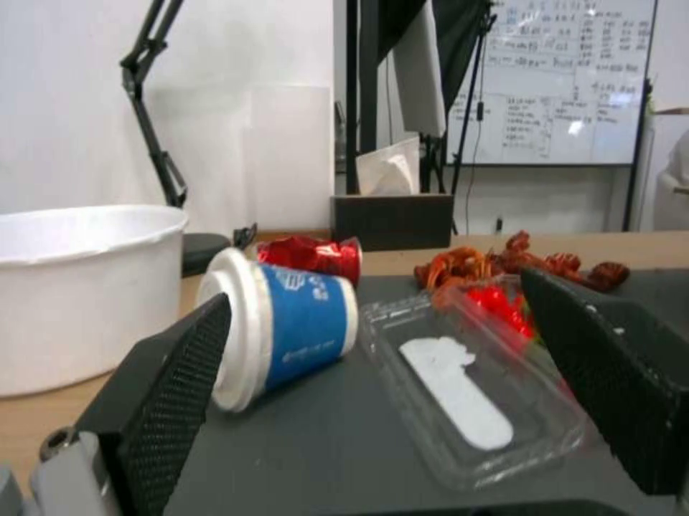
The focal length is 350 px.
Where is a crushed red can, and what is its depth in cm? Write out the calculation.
Pixel: (305, 253)
Opposite edges: (273, 240), (361, 264)
Size in the image = √((361 − 273)² + (264 − 240)²) = 91 px
True size ≈ 11.5 cm
Distance = focal length × true size / size in the image = 350 × 11.5 / 91 = 44.2 cm
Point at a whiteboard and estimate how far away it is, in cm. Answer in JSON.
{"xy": [565, 59], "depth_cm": 238.4}
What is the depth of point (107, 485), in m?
0.063
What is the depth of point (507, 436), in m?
0.232
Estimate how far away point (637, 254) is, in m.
0.631
